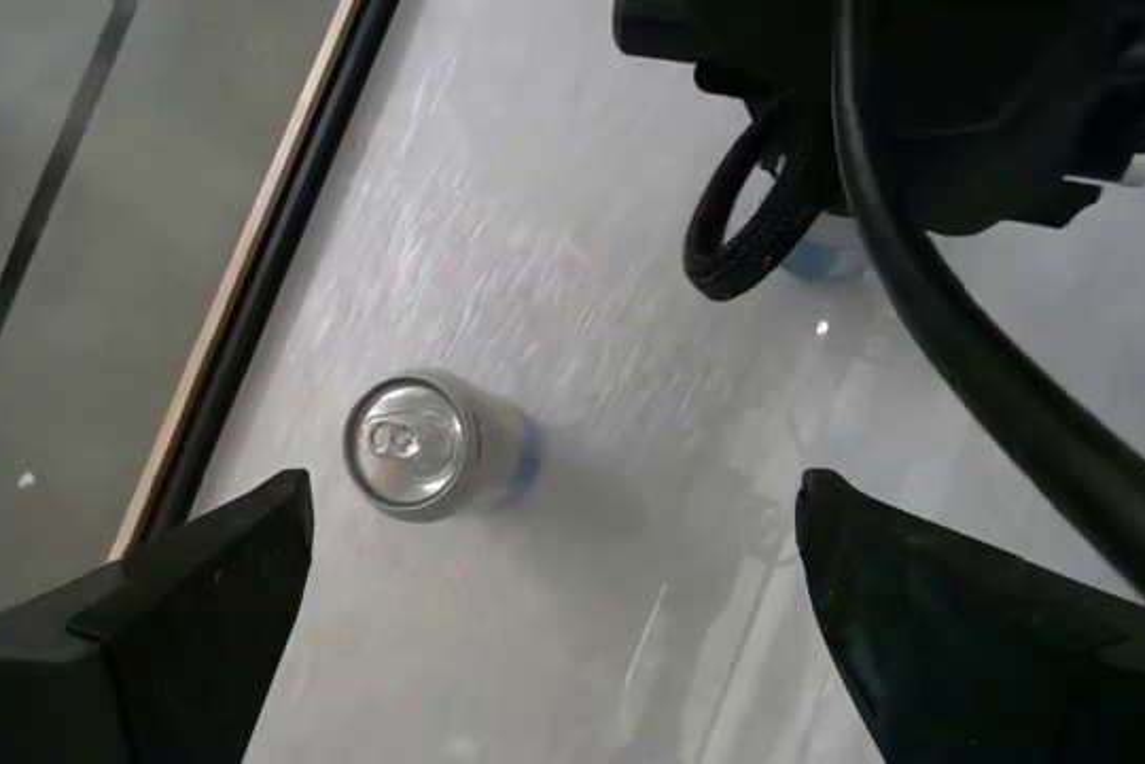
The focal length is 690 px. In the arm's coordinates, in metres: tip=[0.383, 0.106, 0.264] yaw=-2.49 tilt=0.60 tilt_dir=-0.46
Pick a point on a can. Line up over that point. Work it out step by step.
Can: pixel (439, 442)
Spot straight below the gripper: (664, 512)
Error right in the image ≈ -0.077 m
Error up in the image ≈ 0.027 m
Image right, in the arm's axes = (cos(yaw), sin(yaw)) = (cos(-2.49), sin(-2.49)) = (-0.795, -0.606)
Image up, in the arm's axes = (-sin(yaw), cos(yaw)) = (0.606, -0.795)
Move = error right × image right + error up × image up = -0.077 × (-0.795, -0.606) + 0.027 × (0.606, -0.795) = (0.078, 0.025) m
Target = tip + move = (0.383, 0.106) + (0.078, 0.025) = (0.461, 0.131) m
Length of the move = √(0.078² + 0.025²) = 0.082 m
Lined up before the move (within 0.02 m)? 0.082 ≥ 0.02, so no
